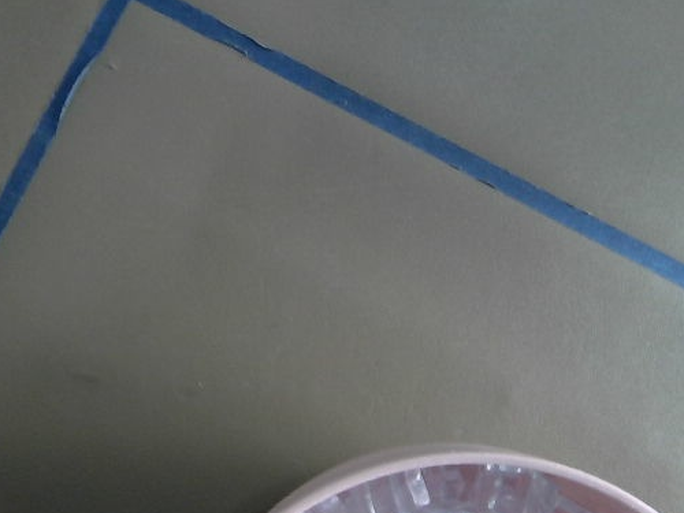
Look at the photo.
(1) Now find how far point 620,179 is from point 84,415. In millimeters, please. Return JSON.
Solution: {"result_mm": 275}
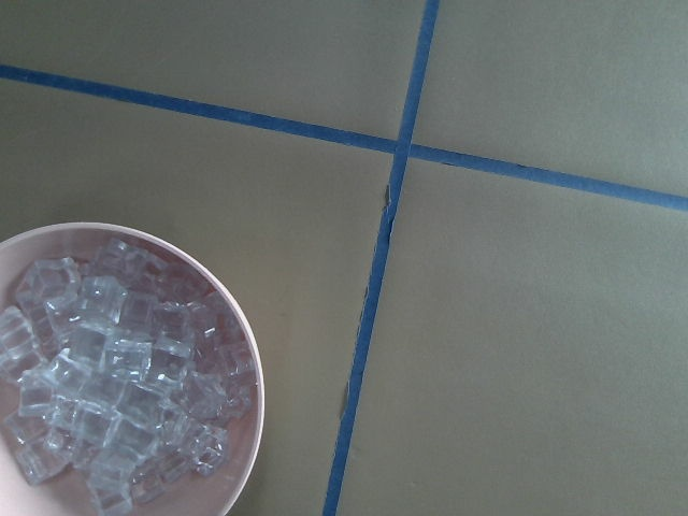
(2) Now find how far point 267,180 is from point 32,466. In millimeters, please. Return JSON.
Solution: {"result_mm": 247}
